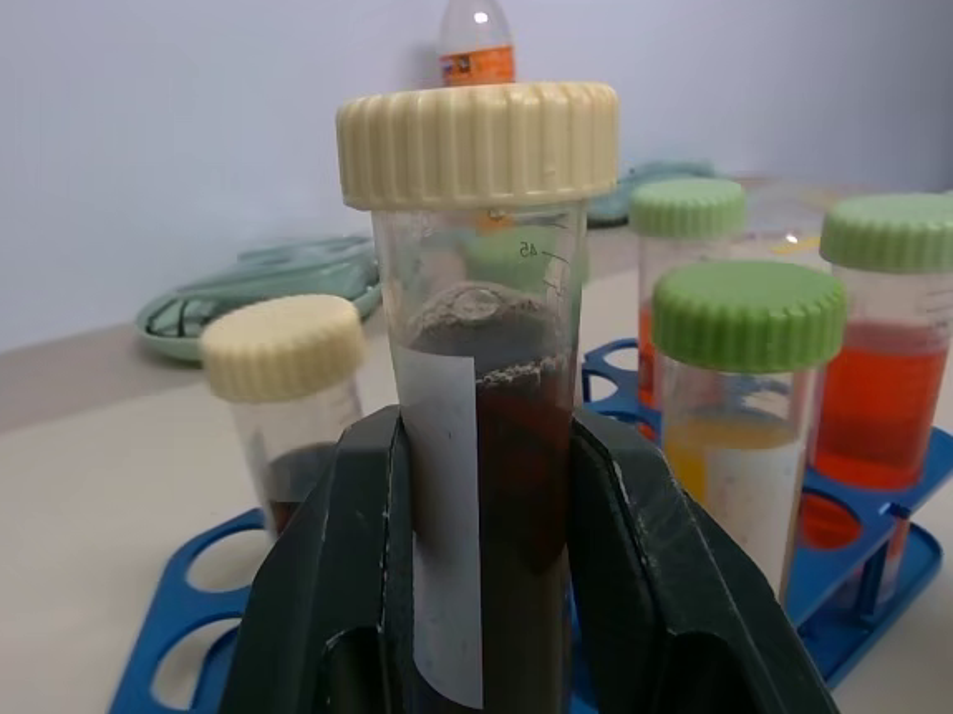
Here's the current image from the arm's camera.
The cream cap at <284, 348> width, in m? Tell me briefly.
The breadth of the cream cap at <284, 348> is about 0.035 m.
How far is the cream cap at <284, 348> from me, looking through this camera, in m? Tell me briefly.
The distance between the lens and the cream cap at <284, 348> is 0.136 m.
